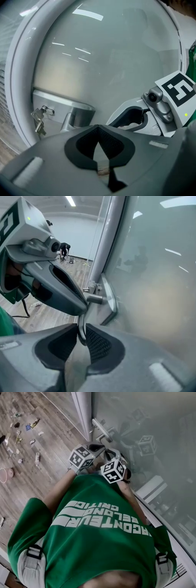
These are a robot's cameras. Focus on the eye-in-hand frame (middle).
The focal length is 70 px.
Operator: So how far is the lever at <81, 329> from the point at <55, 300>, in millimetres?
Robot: 55
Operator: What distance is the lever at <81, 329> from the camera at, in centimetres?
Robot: 8.3
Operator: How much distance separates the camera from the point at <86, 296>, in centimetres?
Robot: 14.7
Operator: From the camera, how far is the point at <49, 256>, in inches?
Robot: 3.7
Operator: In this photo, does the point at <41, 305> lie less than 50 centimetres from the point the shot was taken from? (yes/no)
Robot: No.
